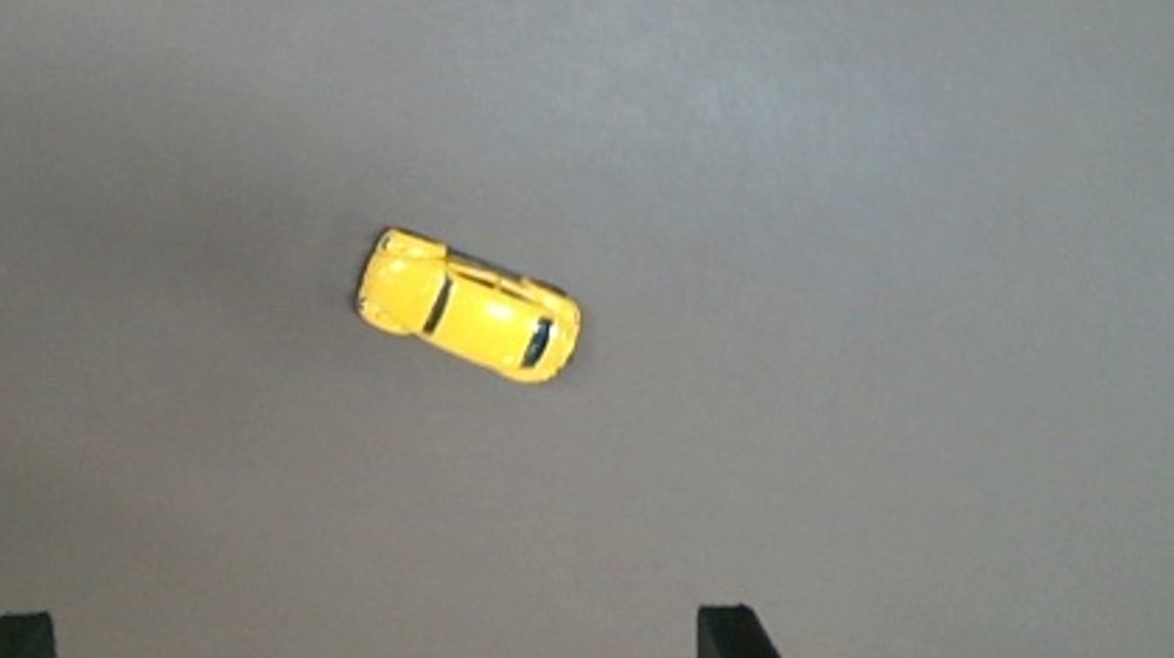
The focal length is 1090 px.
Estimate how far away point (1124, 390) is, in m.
0.531
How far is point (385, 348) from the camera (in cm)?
53.7
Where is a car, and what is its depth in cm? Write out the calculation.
Location: (469, 303)
Opposite edges: (366, 268), (575, 349)
Size in pixels = sqrt((575 - 366)**2 + (349 - 268)**2) = 224 px
Physical size ~ 10.4 cm
Depth = focal length * physical size / size in pixels = 1090 * 10.4 / 224 = 50.6 cm
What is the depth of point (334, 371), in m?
0.539
